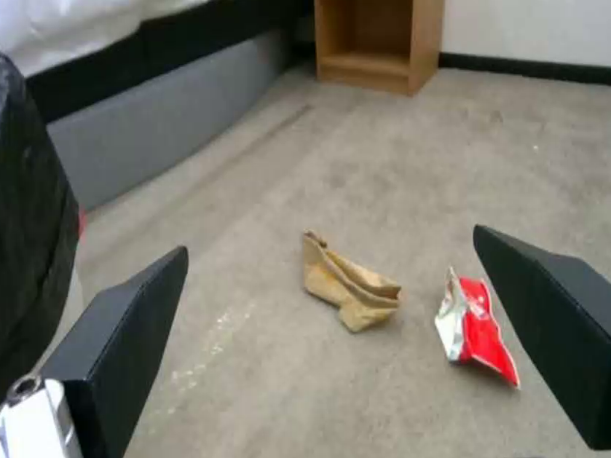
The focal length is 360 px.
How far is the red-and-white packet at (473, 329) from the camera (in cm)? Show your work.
Actual size ~ 7.6 cm
Opposite edges: (442, 341), (496, 322)
Size in pixels = sqrt((496 - 442)**2 + (341 - 322)**2) = 57 px
Depth = focal length * actual size / size in pixels = 360 * 7.6 / 57 = 48.0 cm
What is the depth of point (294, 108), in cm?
126.2
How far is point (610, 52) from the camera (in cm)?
115.6
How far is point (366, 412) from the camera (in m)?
0.454
